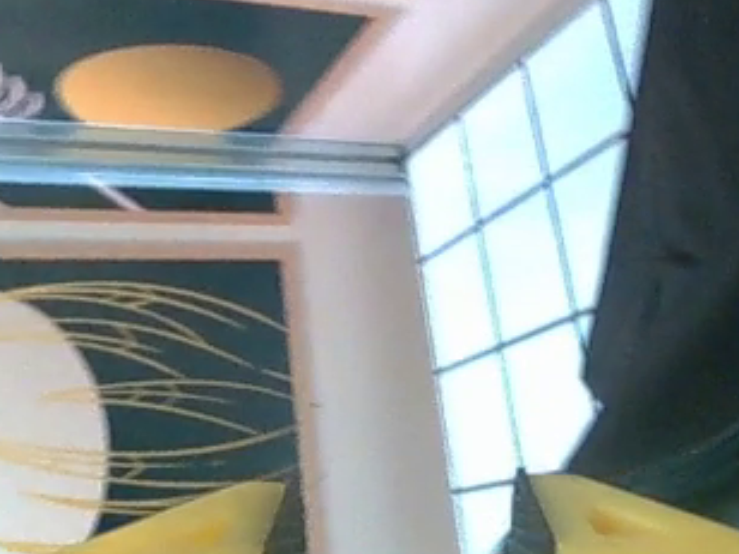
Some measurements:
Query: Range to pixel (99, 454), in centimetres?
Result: 77.6 cm.
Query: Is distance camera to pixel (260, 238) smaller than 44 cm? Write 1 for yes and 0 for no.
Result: 0
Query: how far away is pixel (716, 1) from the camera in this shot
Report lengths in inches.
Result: 15.0 in.
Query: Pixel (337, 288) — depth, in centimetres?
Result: 89.4 cm.
